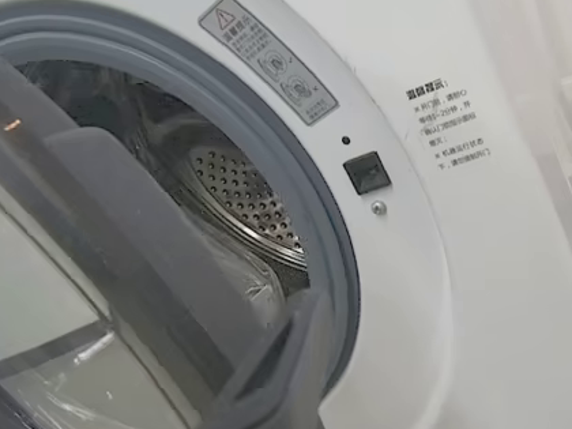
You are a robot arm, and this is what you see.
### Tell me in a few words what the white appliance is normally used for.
Washing clothes.

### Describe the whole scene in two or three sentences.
A white front-loading washing machine is seen up close at a tilt, with its round door open and part of the perforated metal drum visible inside. Dark grey parts and a clear, shiny surface fill the left and lower foreground. A grey warning label and printed Chinese text are on the white front panel, near a small dark square latch opening and a screw.

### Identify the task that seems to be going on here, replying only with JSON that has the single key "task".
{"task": "opening or closing the door of a front-loading washing machine"}

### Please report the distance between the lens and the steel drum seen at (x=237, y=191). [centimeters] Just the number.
44.7

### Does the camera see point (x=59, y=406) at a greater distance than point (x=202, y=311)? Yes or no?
Yes.

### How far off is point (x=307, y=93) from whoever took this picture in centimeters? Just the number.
35.2

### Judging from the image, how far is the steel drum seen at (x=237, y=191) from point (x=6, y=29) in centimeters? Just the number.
15.6

